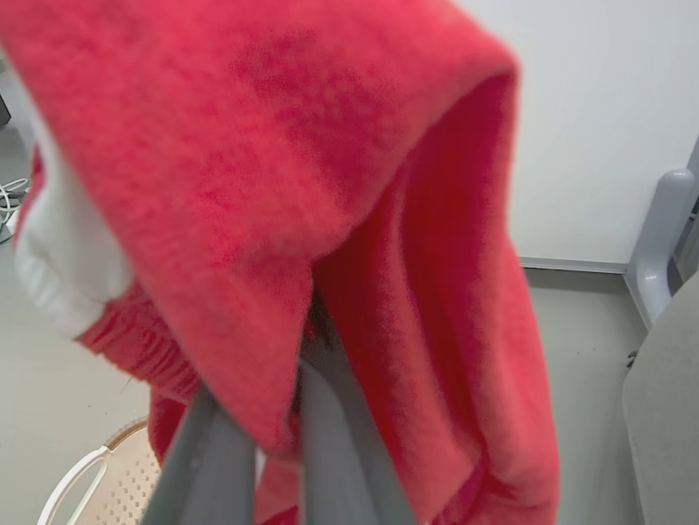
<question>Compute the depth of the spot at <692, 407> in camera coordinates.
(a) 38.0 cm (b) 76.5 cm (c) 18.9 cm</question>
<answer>(a) 38.0 cm</answer>
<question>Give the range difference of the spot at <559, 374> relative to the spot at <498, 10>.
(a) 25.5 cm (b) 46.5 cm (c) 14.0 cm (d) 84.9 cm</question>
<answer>(c) 14.0 cm</answer>
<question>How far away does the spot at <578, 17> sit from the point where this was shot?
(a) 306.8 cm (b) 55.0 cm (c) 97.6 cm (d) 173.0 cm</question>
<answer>(b) 55.0 cm</answer>
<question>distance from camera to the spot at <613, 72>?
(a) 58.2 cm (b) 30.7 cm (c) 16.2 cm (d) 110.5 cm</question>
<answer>(a) 58.2 cm</answer>
